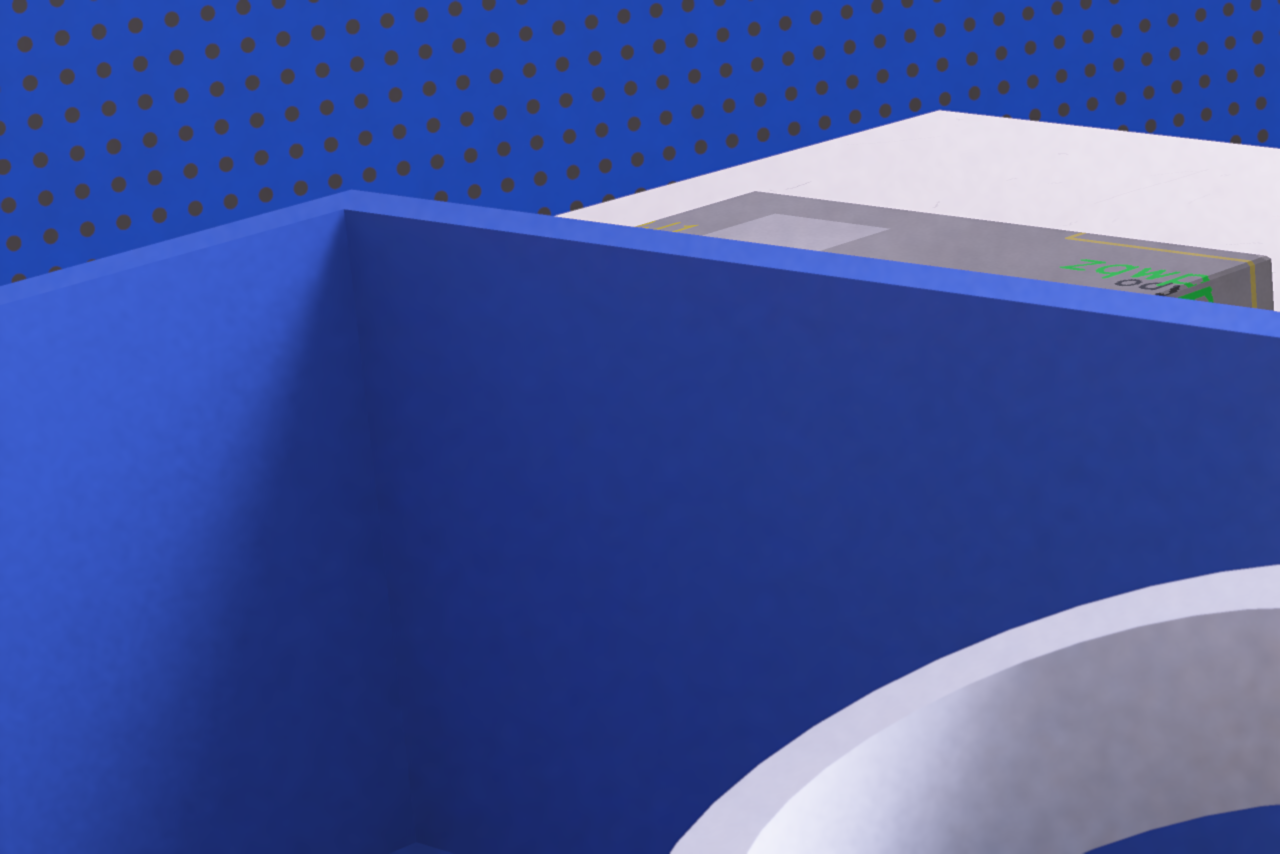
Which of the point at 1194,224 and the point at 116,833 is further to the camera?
the point at 1194,224

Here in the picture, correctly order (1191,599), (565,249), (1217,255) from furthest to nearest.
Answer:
1. (1217,255)
2. (565,249)
3. (1191,599)

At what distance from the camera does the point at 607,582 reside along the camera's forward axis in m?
0.665

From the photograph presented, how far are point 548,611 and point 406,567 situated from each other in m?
0.036

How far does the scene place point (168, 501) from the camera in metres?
0.672

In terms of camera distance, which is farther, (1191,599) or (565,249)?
(565,249)

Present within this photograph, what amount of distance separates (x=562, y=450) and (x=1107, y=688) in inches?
9.15

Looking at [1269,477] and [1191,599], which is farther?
[1269,477]

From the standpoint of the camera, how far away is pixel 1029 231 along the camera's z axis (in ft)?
2.916

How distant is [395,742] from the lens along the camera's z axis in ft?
2.344

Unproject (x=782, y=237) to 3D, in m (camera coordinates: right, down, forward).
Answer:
(0.032, -0.043, 0.906)

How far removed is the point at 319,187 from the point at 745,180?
9.714 ft

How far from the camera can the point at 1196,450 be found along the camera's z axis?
0.565 meters

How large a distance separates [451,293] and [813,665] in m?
0.094

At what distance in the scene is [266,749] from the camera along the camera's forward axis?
0.694 meters

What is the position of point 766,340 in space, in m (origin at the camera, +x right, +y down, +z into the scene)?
(0.020, -0.013, 0.623)

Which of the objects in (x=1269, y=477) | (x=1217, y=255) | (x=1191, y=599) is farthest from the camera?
(x=1217, y=255)

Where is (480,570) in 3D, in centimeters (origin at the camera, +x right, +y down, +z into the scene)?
(-2.7, 2.5, 68.8)

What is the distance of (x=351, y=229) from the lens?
0.690 m

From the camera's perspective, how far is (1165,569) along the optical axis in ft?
1.886

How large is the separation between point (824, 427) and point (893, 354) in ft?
0.068

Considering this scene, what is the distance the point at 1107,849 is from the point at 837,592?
61mm

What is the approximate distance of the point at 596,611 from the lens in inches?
26.32
